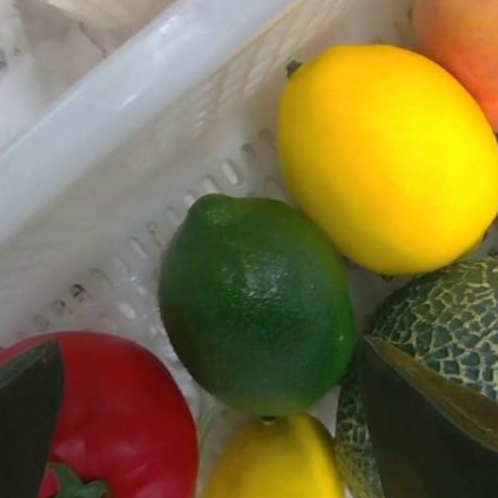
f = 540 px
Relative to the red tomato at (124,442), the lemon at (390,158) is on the right in the image.
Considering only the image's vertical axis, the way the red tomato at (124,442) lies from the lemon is down.
